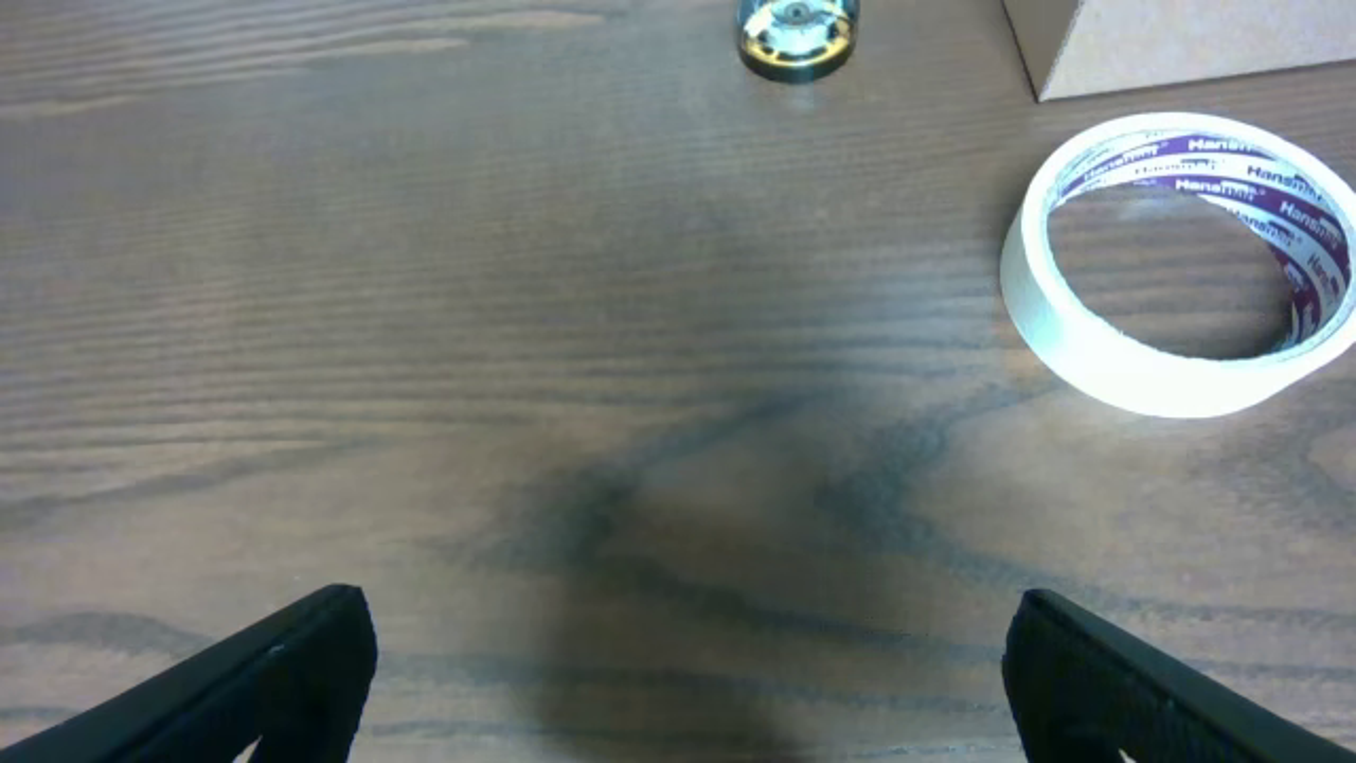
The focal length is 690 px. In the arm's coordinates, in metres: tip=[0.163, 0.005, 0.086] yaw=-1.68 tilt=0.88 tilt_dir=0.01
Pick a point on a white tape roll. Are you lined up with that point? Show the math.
White tape roll: at (1212, 157)
Where the gripper would land if it went straight down: (728, 656)
Error right in the picture ≈ 0.151 m
Error up in the picture ≈ 0.140 m
Picture right, in the arm's axes = (cos(yaw), sin(yaw)) = (cos(-1.68), sin(-1.68)) = (-0.109, -0.994)
Picture up, in the arm's axes = (-sin(yaw), cos(yaw)) = (0.994, -0.109)
Move = error right × picture right + error up × picture up = 0.151 × (-0.109, -0.994) + 0.140 × (0.994, -0.109) = (0.123, -0.165) m
Goal = tip + move = (0.163, 0.005) + (0.123, -0.165) = (0.286, -0.160) m
Length of the move = √(0.123² + (-0.165)²) = 0.206 m
Lined up (within 0.02 m)? 0.206 ≥ 0.02, so no
